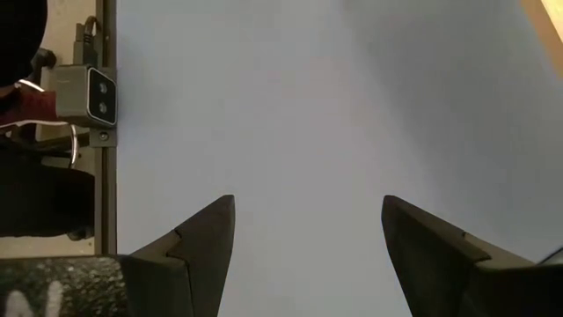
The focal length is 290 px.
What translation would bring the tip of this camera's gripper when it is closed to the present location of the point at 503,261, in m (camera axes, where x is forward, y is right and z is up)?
(-0.049, 0.037, -0.004)

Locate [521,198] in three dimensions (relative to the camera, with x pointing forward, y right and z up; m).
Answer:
(0.334, 0.282, -0.046)

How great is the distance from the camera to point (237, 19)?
304 millimetres

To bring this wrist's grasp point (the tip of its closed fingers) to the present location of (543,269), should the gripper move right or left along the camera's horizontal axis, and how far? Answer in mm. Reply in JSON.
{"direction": "right", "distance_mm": 33}

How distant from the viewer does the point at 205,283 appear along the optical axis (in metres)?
0.073

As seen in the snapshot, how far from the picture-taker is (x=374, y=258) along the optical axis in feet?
1.005

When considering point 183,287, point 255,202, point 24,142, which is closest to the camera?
point 183,287

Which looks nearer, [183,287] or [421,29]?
[183,287]

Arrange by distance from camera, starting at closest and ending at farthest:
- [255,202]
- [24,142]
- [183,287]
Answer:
[183,287]
[255,202]
[24,142]

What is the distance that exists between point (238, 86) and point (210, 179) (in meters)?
0.101

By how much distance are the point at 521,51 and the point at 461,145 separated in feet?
0.476

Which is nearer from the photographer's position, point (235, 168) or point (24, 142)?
point (235, 168)

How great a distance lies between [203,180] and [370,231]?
185 mm

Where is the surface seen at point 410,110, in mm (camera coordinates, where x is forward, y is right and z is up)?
(323, 144, 56)

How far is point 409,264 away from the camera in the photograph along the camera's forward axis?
8.5 centimetres

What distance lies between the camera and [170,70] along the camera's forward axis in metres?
0.292

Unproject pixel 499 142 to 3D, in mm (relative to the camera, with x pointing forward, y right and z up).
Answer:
(335, 256, 21)

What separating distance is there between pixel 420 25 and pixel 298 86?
0.548 feet

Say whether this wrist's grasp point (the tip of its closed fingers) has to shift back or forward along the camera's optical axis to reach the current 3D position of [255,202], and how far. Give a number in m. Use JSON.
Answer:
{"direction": "forward", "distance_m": 0.184}

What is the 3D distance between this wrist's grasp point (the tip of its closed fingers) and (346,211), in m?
0.208

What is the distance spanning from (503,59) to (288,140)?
0.930 feet

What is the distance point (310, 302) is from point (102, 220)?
8.82 inches

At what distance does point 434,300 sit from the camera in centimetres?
7.4

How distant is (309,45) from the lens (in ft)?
1.026

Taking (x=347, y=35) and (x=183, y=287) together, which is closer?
(x=183, y=287)

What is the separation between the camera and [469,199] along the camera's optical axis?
0.326m

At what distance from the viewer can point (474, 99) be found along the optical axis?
334 mm
